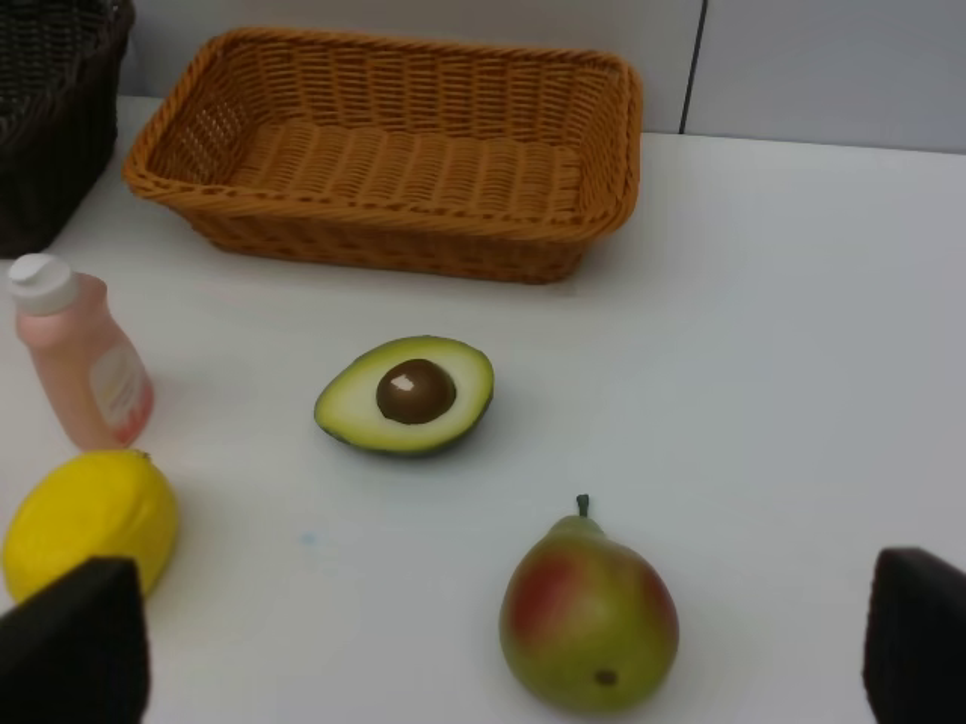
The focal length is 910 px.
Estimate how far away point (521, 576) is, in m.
0.37
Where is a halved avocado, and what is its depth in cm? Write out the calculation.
Pixel: (405, 395)
Opposite edges: (319, 395), (491, 395)
Apparent size = 491 - 319 = 172 px
Actual size ≈ 9.0 cm
Distance from the camera = focal length × actual size / apparent size = 910 × 9.0 / 172 = 47.6 cm
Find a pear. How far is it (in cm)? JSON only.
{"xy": [587, 619], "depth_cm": 34.7}
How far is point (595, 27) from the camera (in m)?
0.62
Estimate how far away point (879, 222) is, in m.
0.60
